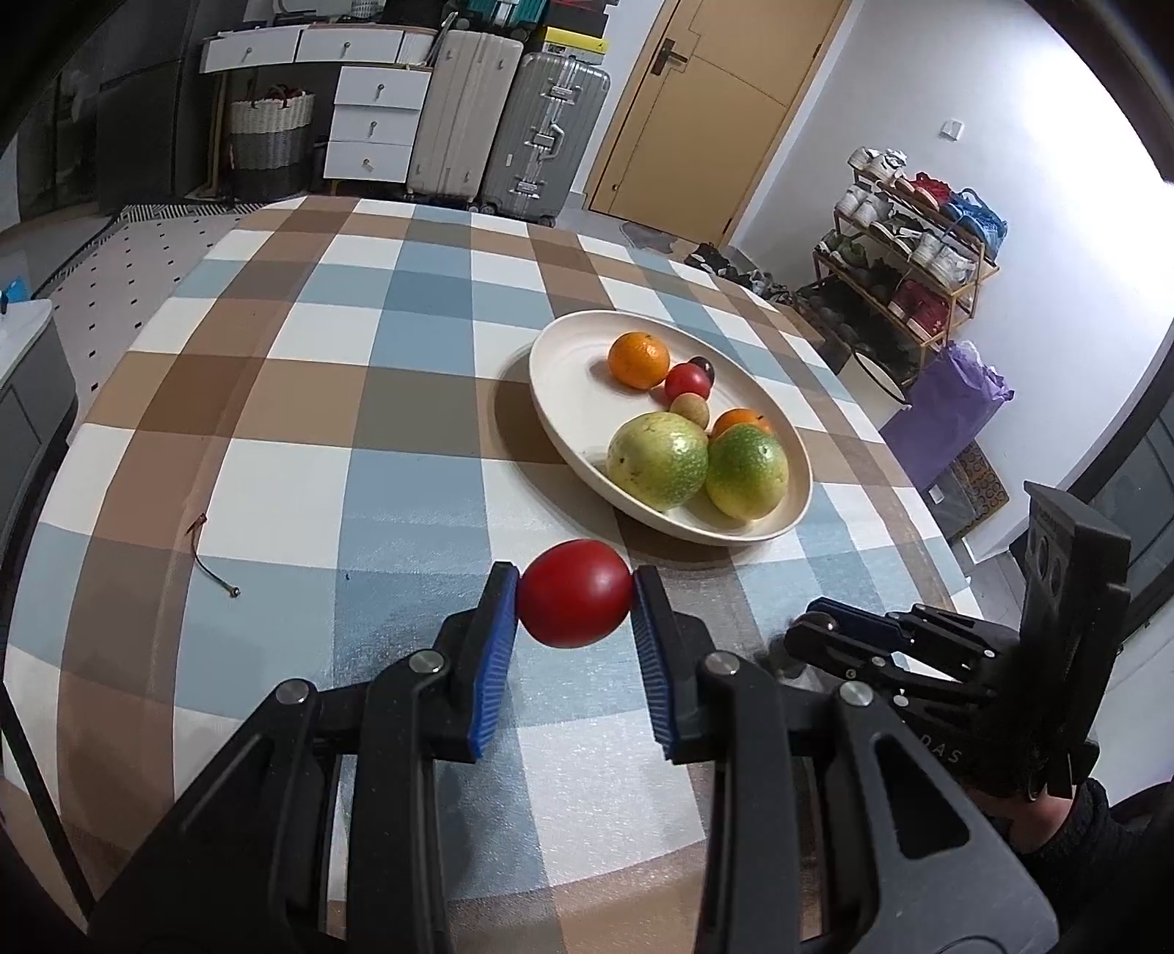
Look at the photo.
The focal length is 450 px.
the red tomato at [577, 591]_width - 1.3 inches
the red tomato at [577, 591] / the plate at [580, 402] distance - 7.0 inches
